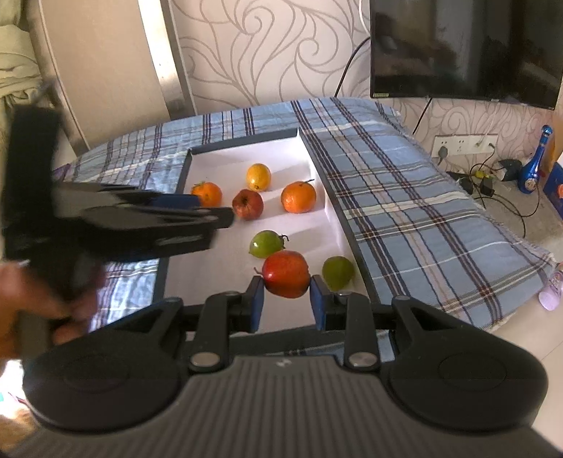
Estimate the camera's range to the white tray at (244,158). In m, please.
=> The depth is 0.388 m.
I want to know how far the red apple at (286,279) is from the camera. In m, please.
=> 0.136 m.
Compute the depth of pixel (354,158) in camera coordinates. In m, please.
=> Depth: 0.375 m.
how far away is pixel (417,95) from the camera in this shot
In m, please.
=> 0.572 m from the camera.
